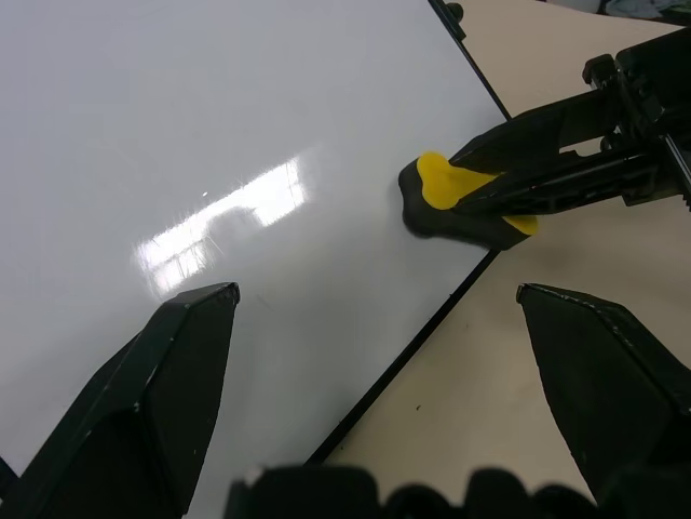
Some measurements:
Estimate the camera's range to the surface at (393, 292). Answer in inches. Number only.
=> 7.3
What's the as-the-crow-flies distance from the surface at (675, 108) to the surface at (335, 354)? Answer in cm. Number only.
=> 14.6
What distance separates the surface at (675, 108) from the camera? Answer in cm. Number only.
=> 14.3
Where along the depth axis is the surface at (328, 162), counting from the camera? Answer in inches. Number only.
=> 7.2
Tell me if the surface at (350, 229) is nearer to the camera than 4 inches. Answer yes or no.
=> no
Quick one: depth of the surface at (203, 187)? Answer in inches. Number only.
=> 5.8
